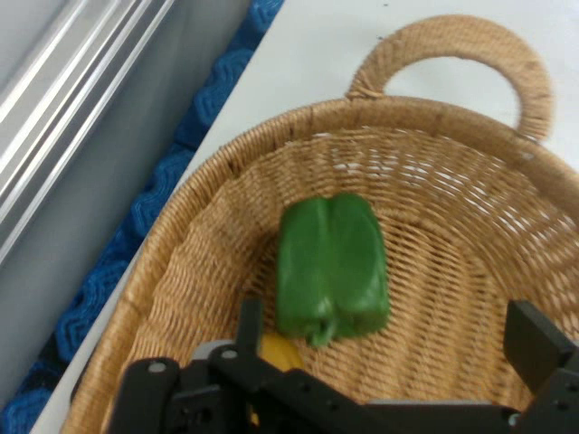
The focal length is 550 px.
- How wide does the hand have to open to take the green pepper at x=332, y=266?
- Probably around 59 mm.
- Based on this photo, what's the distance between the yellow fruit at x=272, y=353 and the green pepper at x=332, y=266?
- My estimate is 56 mm.
